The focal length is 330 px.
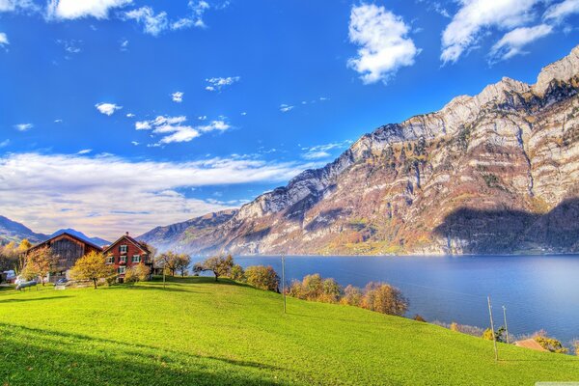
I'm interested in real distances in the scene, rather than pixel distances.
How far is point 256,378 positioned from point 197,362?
480 cm

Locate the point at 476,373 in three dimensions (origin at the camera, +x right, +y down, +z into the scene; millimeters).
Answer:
(21721, 21047, 38250)

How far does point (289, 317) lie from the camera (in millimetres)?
55844

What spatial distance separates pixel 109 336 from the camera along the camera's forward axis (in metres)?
30.0

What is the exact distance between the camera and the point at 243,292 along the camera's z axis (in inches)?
3024

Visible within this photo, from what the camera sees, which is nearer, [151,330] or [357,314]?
[151,330]

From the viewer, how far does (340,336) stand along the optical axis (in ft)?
152

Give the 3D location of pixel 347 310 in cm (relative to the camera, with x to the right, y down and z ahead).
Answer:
(1302, 2614, 7331)

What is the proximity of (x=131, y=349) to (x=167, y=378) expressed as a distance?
6953mm

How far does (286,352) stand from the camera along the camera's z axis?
33.7 meters

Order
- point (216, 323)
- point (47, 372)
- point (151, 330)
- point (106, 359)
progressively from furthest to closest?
point (216, 323)
point (151, 330)
point (106, 359)
point (47, 372)

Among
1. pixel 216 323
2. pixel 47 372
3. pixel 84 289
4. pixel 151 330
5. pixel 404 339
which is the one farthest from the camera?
pixel 84 289

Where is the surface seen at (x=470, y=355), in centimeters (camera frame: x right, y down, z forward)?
(2583, 2321, 4694)

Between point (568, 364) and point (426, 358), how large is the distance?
25.4 m

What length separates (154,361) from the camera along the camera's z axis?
2300 centimetres

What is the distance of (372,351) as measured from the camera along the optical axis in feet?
132

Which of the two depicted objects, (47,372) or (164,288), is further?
(164,288)

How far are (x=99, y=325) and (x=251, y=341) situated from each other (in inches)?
629

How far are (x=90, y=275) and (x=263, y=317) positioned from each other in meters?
40.3

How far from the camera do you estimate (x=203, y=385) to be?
2030cm

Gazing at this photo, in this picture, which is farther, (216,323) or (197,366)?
(216,323)

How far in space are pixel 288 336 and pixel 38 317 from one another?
2836 centimetres

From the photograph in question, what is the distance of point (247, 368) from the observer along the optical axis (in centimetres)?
2622
